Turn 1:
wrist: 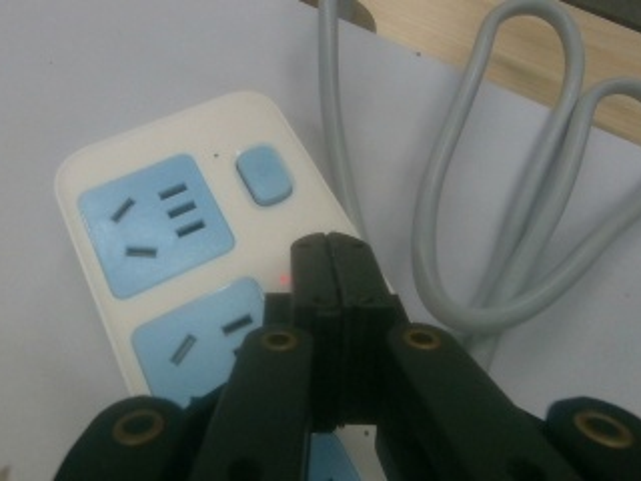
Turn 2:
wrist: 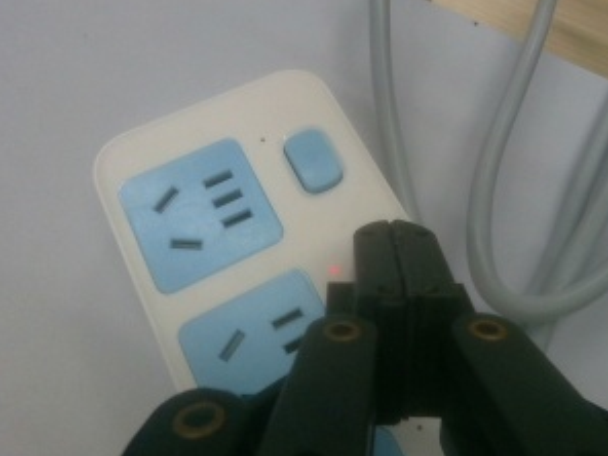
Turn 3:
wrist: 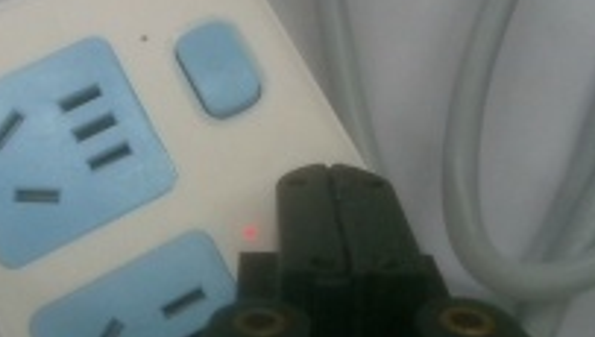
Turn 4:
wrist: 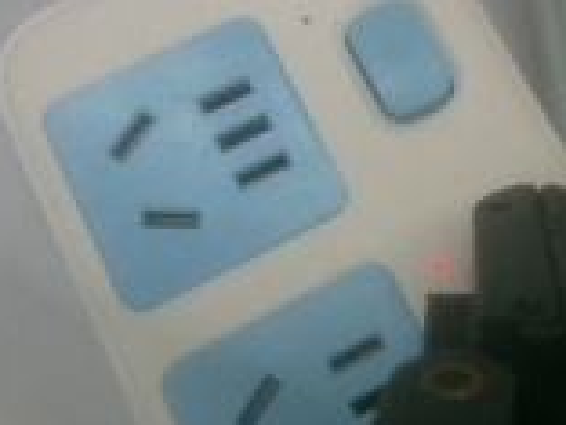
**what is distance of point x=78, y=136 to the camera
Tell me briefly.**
Somewhere near 12.6 cm.

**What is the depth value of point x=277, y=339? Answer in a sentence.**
It's 11.2 cm away.

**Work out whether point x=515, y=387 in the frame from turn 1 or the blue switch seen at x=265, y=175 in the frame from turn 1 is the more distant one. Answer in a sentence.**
It's point x=515, y=387 in the frame from turn 1.

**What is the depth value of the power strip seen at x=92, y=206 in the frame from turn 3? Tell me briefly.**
Depth: 11.2 cm.

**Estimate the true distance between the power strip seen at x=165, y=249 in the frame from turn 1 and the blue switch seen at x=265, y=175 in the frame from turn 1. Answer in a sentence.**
It comes to 3.4 cm.

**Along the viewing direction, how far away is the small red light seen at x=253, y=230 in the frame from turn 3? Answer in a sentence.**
The camera is 11.1 cm from the small red light seen at x=253, y=230 in the frame from turn 3.

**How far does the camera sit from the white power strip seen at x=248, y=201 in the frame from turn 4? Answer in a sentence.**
That's 11.7 cm.

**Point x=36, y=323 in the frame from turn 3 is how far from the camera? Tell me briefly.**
10.8 cm, roughly.

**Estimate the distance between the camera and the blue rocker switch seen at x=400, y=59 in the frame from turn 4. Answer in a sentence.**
The camera is 11.4 cm from the blue rocker switch seen at x=400, y=59 in the frame from turn 4.

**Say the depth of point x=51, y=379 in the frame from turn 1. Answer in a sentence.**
The depth is 12.6 cm.

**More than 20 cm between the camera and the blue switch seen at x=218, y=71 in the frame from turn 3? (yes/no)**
no

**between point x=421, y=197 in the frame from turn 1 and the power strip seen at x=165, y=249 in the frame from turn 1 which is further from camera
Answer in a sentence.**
Point x=421, y=197 in the frame from turn 1 is farther.

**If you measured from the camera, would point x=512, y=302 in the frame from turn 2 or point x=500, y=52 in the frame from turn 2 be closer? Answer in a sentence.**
The closer one is point x=512, y=302 in the frame from turn 2.

